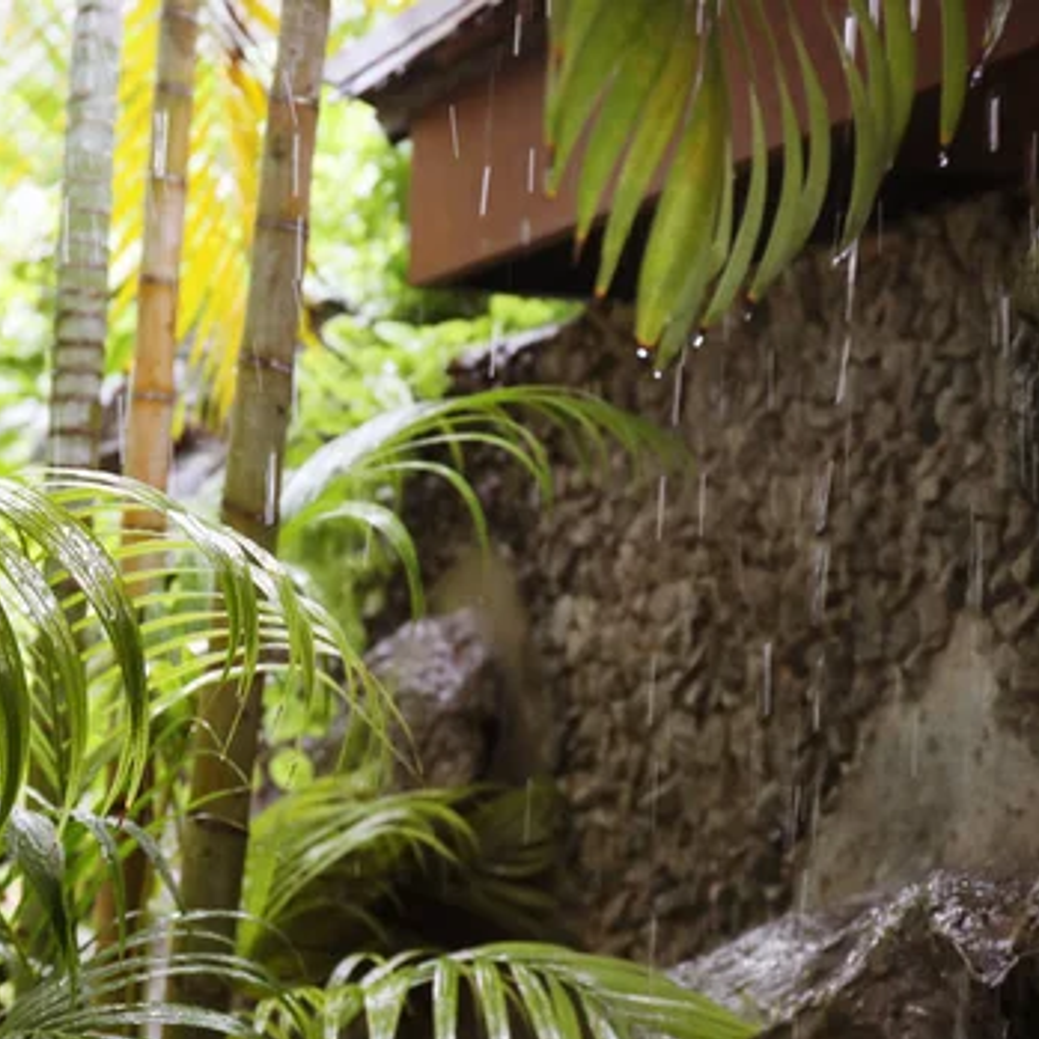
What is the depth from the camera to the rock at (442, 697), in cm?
373.4
